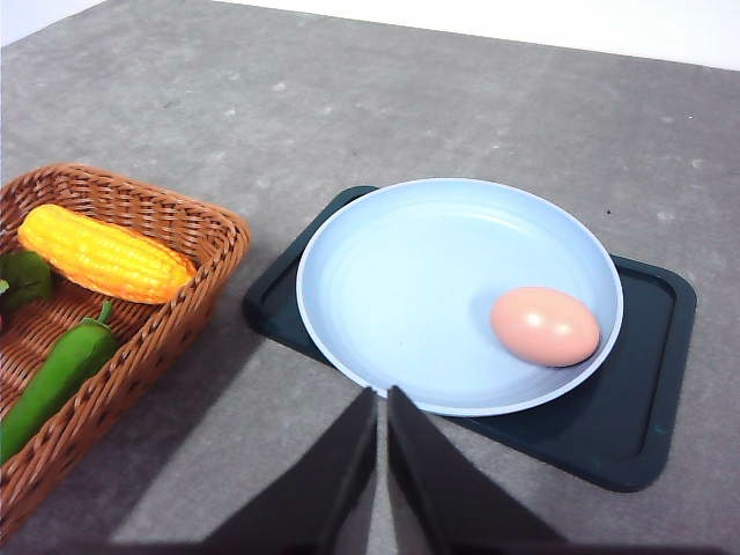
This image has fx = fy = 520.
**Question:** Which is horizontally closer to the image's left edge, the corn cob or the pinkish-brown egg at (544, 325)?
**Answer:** The corn cob.

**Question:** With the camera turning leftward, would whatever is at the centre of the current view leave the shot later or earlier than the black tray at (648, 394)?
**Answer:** Later.

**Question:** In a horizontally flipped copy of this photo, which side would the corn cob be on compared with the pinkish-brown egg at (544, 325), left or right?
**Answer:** Right.

